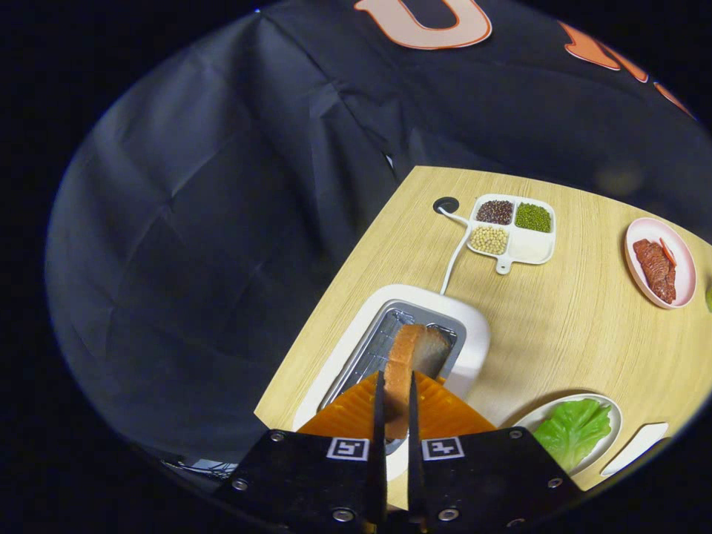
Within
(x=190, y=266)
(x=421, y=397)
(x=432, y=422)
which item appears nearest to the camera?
(x=432, y=422)

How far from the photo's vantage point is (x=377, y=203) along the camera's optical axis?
0.948 m

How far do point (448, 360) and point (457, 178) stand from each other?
0.520 metres

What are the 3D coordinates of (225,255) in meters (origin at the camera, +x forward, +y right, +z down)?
(0.637, -0.381, -0.041)

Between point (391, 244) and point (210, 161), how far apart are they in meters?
0.558

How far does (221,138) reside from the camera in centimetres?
50.7

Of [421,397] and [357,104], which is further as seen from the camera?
[357,104]

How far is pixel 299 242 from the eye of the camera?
32.20 inches

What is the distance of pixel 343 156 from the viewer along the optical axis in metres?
0.790

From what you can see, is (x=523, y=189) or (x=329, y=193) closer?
(x=523, y=189)

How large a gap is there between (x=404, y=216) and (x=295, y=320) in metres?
0.583

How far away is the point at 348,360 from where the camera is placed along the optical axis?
0.678ft

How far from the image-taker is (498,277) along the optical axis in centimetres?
34.0

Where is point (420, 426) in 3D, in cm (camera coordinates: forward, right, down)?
(7.7, 2.3, 7.5)

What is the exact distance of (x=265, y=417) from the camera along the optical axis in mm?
384

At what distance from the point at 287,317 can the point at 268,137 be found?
2.259 feet

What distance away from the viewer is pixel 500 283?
33.3cm
